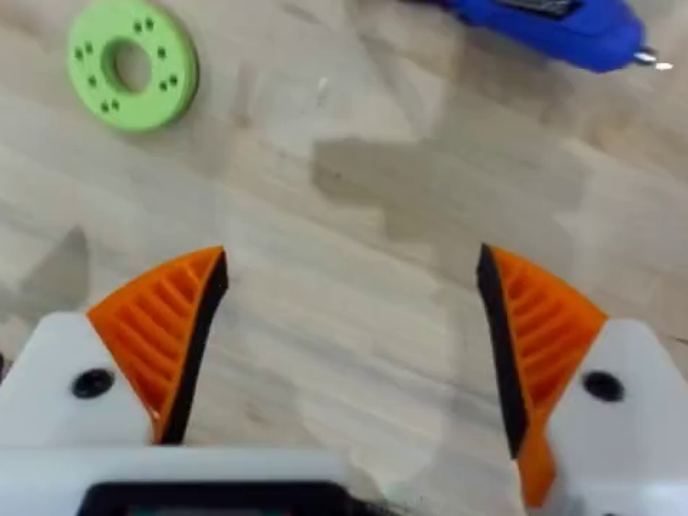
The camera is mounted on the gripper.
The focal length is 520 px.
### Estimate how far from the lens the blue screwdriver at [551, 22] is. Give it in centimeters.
31

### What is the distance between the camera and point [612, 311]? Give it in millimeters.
415

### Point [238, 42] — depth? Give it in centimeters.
37

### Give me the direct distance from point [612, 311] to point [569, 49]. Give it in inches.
8

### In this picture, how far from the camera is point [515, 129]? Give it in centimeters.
37

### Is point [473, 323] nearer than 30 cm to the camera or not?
Nope.

